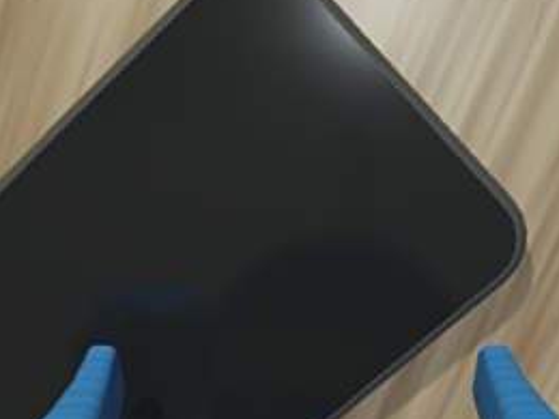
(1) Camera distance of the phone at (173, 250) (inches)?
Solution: 5.5 inches
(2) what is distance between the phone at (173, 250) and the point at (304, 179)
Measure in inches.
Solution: 1.0 inches
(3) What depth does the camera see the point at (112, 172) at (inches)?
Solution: 5.4 inches
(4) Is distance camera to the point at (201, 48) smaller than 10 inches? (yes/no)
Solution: yes
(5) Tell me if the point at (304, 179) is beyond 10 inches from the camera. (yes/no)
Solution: no
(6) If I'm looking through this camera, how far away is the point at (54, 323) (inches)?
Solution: 5.6 inches
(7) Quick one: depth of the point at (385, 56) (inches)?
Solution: 5.5 inches
